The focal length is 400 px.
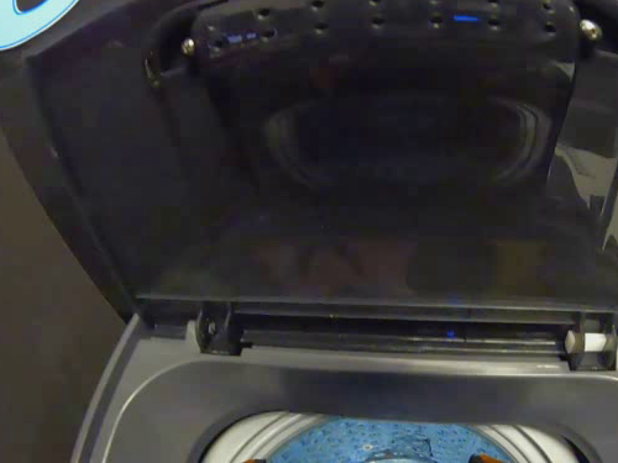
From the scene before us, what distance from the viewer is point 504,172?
0.159m

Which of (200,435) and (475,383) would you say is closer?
(475,383)

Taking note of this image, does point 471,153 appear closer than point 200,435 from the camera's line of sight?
Yes

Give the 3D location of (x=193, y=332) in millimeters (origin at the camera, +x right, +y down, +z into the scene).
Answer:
(-74, 69, 239)

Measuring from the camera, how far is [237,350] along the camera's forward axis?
23.0 centimetres

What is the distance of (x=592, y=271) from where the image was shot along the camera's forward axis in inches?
6.72

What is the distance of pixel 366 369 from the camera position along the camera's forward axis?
20.6 centimetres

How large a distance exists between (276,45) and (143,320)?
0.683 feet

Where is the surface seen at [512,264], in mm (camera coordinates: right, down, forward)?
(100, 16, 183)

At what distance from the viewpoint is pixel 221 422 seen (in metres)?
0.246

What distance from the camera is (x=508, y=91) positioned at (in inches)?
5.41

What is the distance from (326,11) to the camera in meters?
0.132

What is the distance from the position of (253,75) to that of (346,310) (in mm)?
145

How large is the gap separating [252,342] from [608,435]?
0.236 m

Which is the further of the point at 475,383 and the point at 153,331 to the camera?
the point at 153,331

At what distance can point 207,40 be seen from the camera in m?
0.146

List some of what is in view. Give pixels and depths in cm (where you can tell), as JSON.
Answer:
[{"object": "drum", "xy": [272, 443]}, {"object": "washing machine lid", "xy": [383, 147], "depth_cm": 16.6}]

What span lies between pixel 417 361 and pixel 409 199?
10.1cm
